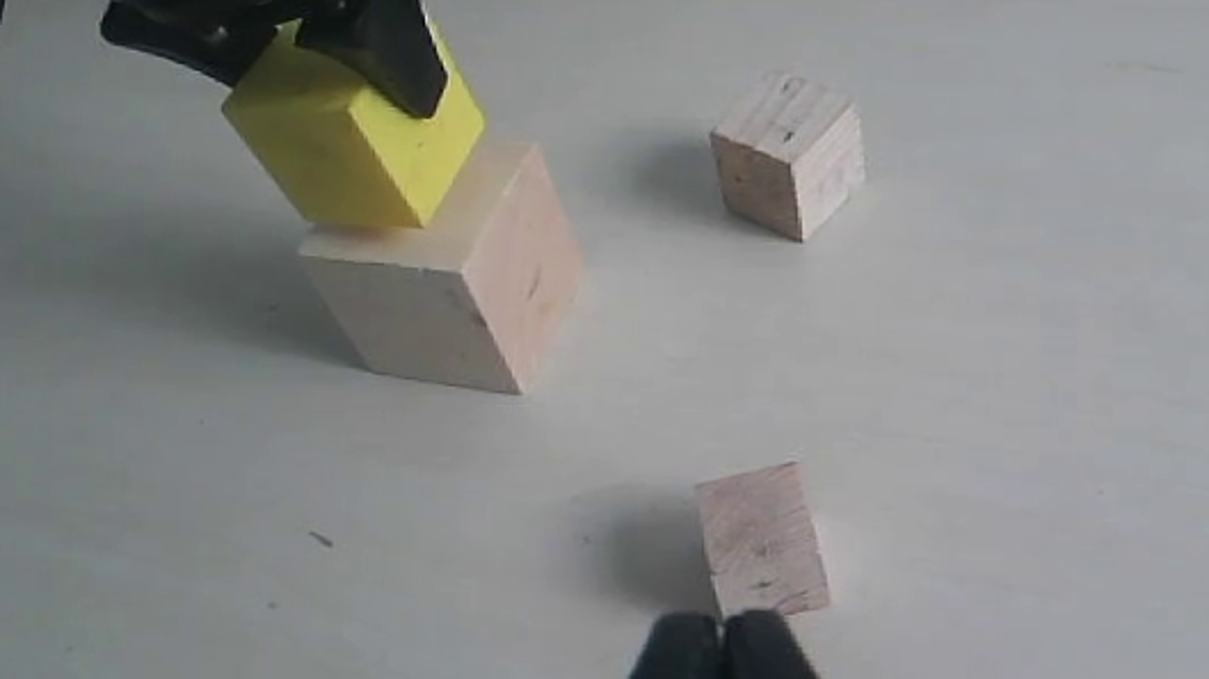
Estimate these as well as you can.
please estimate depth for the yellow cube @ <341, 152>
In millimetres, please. 414
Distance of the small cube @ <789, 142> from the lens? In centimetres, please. 49.8
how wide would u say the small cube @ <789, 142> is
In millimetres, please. 74
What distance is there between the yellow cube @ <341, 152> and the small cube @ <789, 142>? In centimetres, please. 19.1
